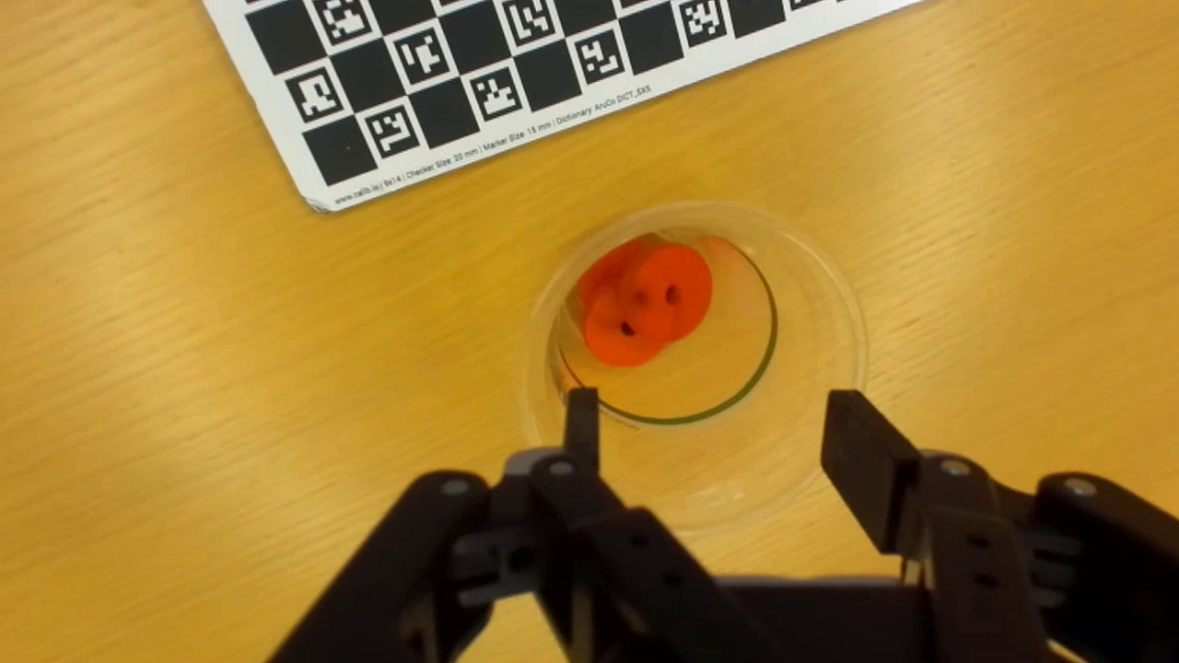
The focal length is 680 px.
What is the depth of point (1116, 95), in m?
0.28
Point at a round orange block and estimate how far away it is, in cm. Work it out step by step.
Position in the image: (665, 288)
Edges: (630, 323), (706, 262)
Apparent size = √((706 − 630)² + (323 − 262)²) = 97 px
Real size ≈ 3.8 cm
Depth = focal length × real size / apparent size = 680 × 3.8 / 97 = 26.6 cm
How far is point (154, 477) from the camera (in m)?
0.28
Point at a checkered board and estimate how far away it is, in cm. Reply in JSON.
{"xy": [402, 88], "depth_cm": 24.0}
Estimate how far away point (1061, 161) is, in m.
0.29
